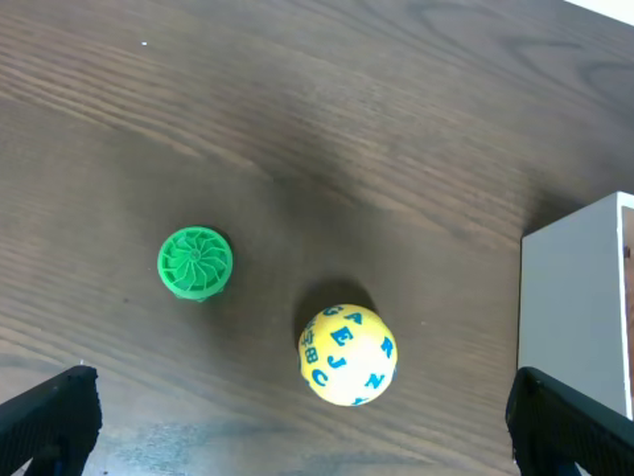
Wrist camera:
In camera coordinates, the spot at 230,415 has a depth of 29.4 centimeters.
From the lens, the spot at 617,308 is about 27.1 centimeters away.
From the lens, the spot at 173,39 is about 38.7 centimeters away.
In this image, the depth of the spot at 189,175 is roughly 34.6 centimeters.
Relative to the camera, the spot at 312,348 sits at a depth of 27.2 centimeters.
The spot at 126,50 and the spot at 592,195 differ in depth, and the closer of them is the spot at 126,50.
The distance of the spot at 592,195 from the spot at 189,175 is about 38.6 centimeters.
